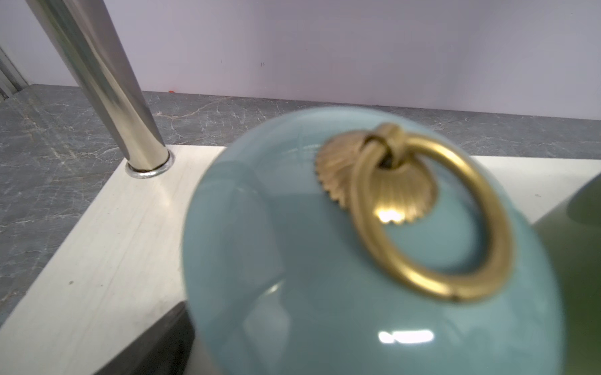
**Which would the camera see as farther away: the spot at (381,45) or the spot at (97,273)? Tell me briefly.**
The farther one is the spot at (381,45).

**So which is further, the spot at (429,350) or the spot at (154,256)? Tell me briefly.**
The spot at (154,256) is further away.

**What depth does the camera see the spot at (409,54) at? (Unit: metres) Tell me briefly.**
Close to 0.349 m.

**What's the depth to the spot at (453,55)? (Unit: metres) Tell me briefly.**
Approximately 0.351 m.

